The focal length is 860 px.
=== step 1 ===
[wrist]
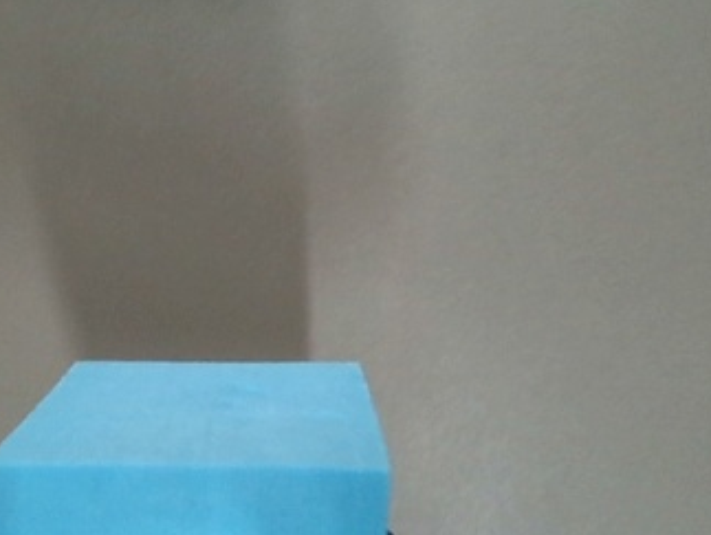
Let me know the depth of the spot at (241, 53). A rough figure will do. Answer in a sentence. The spot at (241, 53) sits 23 centimetres from the camera.
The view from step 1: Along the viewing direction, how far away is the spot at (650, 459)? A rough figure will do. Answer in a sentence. Along the camera's viewing axis, the spot at (650, 459) is 25 centimetres out.
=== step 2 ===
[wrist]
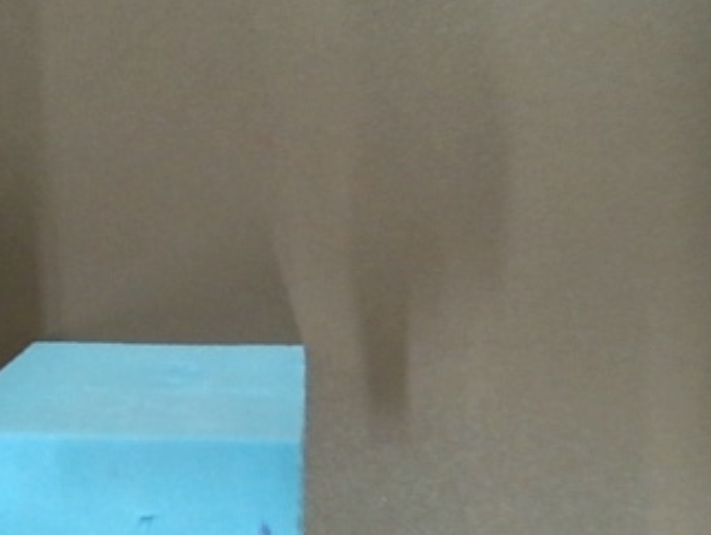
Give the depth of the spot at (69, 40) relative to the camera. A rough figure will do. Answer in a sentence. The z-distance from the camera to the spot at (69, 40) is 17 centimetres.
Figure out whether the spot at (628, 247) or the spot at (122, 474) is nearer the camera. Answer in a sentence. When the spot at (122, 474) and the spot at (628, 247) are compared by distance to the camera, the closer is the spot at (122, 474).
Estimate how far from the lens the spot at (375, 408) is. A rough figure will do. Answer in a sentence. Judging by eye, the spot at (375, 408) is 19 centimetres from the camera.
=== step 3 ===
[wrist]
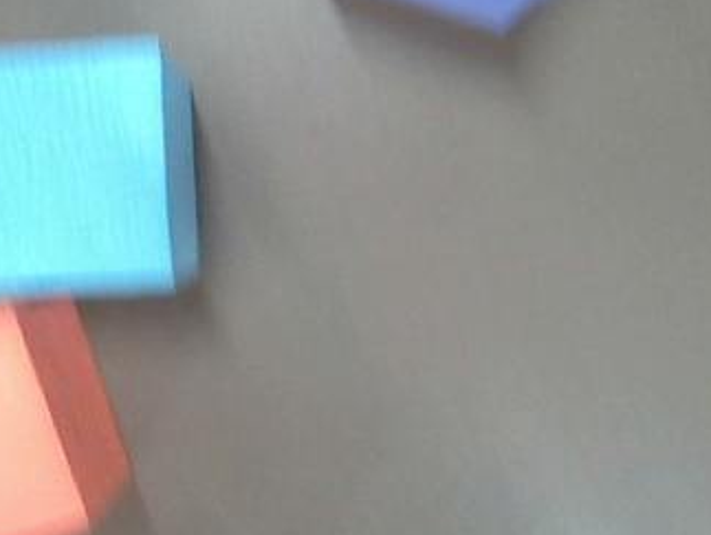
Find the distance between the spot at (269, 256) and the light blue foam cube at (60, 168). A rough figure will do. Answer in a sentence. distance from the spot at (269, 256) to the light blue foam cube at (60, 168) is roughly 8 centimetres
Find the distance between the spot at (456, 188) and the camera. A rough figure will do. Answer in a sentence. Along the camera's viewing axis, the spot at (456, 188) is 28 centimetres out.
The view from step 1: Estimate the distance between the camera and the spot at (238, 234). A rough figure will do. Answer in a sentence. The distance from the camera to the spot at (238, 234) is 23 centimetres.
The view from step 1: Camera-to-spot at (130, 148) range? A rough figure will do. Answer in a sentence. The spot at (130, 148) lies at roughly 23 centimetres from the camera.
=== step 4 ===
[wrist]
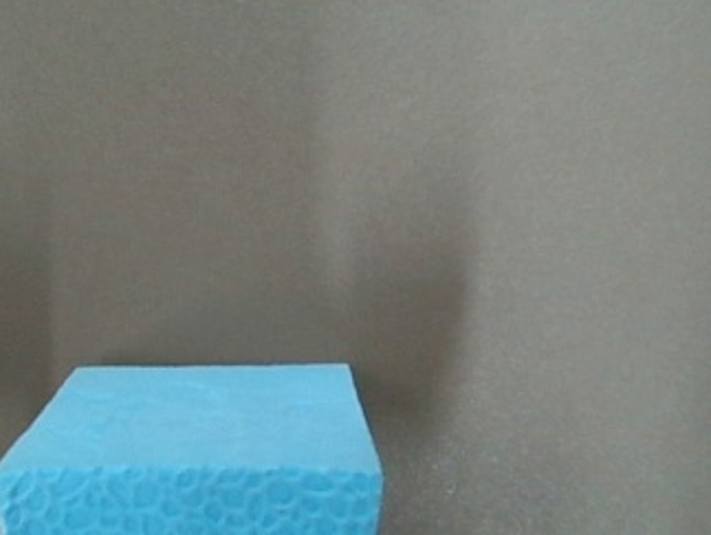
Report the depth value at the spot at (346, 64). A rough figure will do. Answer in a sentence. Looking through the camera, the spot at (346, 64) is about 18 centimetres away.
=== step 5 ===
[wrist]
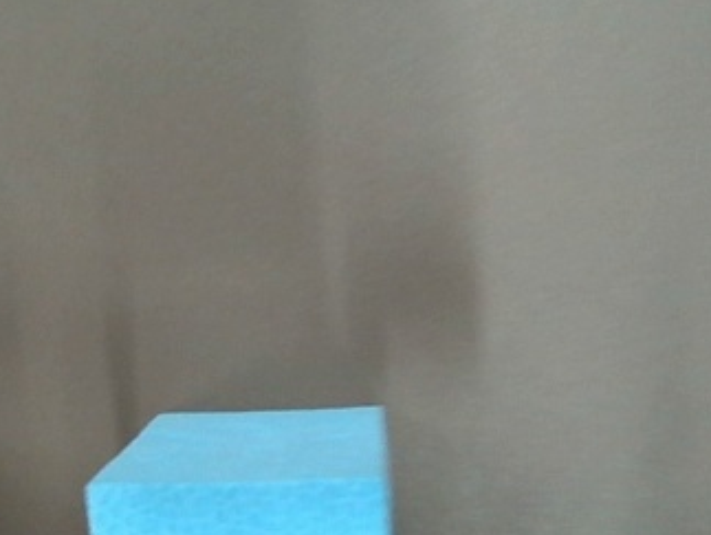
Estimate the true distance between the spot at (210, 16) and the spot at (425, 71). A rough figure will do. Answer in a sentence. From the spot at (210, 16) to the spot at (425, 71) it is 6 centimetres.
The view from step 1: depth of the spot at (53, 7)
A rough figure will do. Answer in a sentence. Along the camera's viewing axis, the spot at (53, 7) is 22 centimetres out.
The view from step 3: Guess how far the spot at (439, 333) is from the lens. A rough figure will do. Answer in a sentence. Judging by eye, the spot at (439, 333) is 28 centimetres from the camera.
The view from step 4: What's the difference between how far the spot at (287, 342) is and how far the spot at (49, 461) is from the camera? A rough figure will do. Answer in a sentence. The extra depth of the spot at (287, 342) over the spot at (49, 461) is 6 centimetres.
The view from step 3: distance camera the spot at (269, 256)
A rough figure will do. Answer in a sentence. Looking through the camera, the spot at (269, 256) is about 27 centimetres away.
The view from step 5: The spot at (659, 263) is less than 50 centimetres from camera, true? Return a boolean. True
